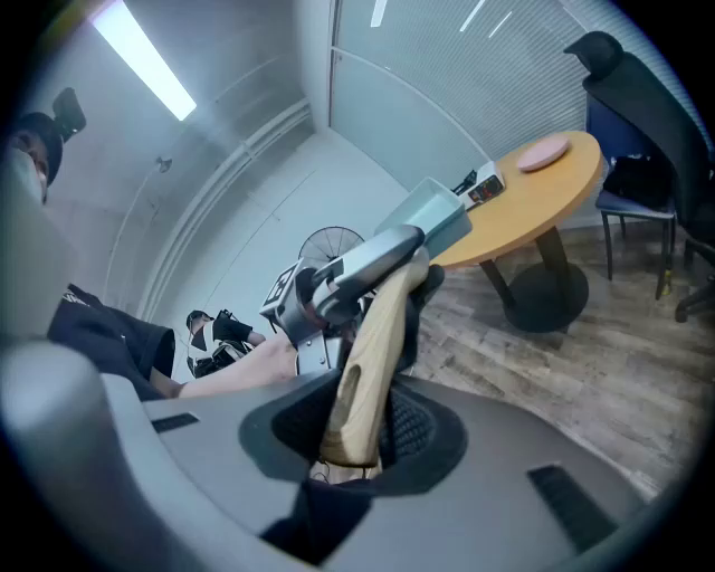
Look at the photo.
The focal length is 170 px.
Looking at this photo, is point column 336, row 241 or point column 268, row 329 farther from where the picture was taken? Answer in a sentence.
=> The more distant is point column 268, row 329.
Would you say point column 256, row 277 lies more than 1 meter from where the camera is? (Y/N)
=> Y.
Quick one: depth of point column 208, row 230? (in metres) Tell me briefly.
=> Around 1.93 meters.
For this image, determine the depth of point column 485, row 295. (in metres) Tell me briefly.
=> Around 1.14 meters.
If I'm looking through this camera, how far away is point column 358, row 374? (in metres) Answer in a sentence.
=> The camera is 0.09 meters from point column 358, row 374.
